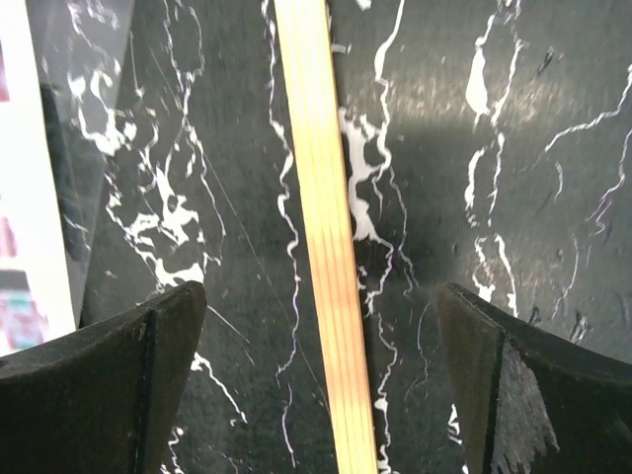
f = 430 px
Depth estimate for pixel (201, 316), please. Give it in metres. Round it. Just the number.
0.15
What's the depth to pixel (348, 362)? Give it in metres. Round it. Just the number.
0.22
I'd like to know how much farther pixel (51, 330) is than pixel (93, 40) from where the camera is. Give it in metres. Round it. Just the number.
0.04
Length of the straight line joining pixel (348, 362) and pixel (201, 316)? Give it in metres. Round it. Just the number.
0.10
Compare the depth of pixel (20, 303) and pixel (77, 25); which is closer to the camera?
pixel (77, 25)
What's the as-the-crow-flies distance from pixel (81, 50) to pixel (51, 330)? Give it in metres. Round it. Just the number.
0.15
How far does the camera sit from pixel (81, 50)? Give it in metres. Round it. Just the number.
0.22
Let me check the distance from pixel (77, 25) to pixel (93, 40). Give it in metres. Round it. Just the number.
0.01
